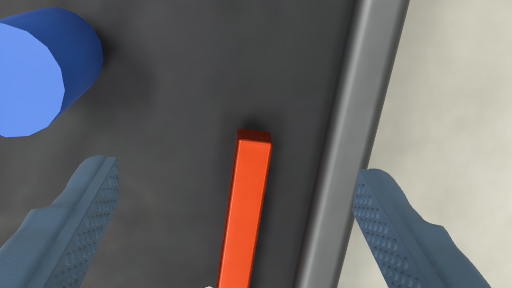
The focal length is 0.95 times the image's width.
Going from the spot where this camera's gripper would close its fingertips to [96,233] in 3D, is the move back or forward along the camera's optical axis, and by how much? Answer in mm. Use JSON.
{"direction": "back", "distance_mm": 31}

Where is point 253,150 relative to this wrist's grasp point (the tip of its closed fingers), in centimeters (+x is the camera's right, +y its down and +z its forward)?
(0.5, -1.1, 7.5)

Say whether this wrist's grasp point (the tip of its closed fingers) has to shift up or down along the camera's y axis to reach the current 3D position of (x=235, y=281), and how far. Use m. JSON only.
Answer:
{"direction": "down", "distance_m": 0.062}

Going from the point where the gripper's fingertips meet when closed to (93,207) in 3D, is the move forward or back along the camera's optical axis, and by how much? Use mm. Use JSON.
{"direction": "back", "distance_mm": 35}

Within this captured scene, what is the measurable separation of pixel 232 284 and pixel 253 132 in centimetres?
8.7

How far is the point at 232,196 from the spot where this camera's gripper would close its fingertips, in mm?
85

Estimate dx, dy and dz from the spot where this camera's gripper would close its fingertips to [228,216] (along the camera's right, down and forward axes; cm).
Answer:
(-0.9, 2.4, 8.8)

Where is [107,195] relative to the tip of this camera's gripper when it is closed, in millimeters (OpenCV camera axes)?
(-39, 1, -21)

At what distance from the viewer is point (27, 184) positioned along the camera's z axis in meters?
0.264

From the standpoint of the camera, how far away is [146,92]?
9.79 inches

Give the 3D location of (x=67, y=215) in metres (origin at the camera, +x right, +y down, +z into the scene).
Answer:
(-0.047, 0.018, 0.123)

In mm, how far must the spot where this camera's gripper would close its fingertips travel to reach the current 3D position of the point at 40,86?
85

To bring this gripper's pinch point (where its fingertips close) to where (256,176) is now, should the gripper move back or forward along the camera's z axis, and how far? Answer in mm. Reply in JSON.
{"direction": "forward", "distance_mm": 80}

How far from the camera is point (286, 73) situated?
248mm

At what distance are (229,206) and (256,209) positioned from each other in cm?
1.4

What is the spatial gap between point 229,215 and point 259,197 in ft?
0.062

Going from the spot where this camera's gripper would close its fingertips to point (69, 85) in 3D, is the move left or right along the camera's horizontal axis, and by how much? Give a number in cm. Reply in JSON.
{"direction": "left", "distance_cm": 6.7}

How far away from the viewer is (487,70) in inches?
44.62

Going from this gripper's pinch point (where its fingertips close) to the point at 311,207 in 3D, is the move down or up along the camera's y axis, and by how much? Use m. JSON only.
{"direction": "down", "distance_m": 0.021}

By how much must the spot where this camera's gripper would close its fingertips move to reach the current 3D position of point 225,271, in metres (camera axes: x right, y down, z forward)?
(-0.011, 0.056, 0.100)
